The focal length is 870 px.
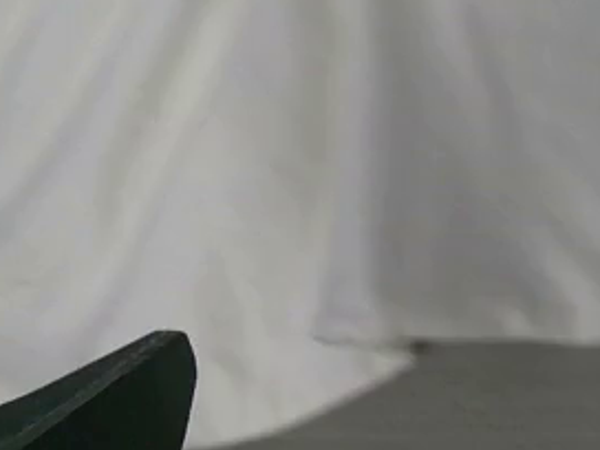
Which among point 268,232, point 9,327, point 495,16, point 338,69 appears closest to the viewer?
point 495,16

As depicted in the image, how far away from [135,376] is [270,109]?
0.168 m

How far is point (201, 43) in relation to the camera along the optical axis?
0.296 meters

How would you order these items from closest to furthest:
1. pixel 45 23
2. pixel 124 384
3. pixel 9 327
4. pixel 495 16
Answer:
pixel 124 384 → pixel 495 16 → pixel 45 23 → pixel 9 327

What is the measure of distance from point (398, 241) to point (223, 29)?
0.090 m

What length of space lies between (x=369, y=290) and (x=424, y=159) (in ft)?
0.154

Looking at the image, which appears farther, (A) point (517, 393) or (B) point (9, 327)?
(B) point (9, 327)

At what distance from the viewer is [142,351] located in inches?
5.43

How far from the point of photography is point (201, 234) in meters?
0.310

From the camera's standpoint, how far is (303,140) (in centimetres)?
28.3

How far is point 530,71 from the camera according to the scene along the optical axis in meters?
0.242

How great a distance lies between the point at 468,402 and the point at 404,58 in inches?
4.29

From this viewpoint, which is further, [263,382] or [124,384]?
[263,382]

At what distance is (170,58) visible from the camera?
0.996ft

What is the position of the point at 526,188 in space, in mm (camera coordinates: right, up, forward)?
(66, 11, 248)

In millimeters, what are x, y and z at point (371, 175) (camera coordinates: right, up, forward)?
(23, 16, 273)

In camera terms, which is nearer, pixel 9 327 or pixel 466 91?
pixel 466 91

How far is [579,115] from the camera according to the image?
0.775 ft

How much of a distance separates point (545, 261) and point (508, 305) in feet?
0.061

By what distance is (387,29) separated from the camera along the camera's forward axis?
0.262 metres

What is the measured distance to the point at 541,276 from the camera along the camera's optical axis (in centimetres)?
24.9

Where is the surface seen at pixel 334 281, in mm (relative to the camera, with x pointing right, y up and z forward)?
(12, -19, 286)

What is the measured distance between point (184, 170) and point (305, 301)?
6.2 centimetres
